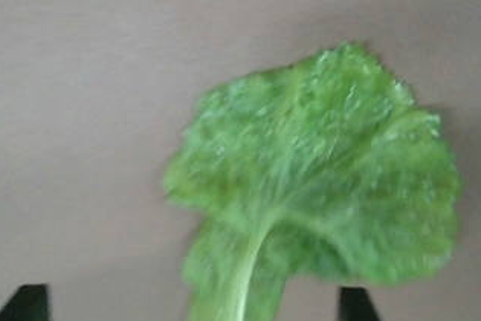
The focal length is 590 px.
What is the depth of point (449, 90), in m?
0.27
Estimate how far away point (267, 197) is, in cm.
27.1
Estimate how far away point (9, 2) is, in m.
0.29
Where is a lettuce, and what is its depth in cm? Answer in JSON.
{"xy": [313, 167], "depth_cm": 26.7}
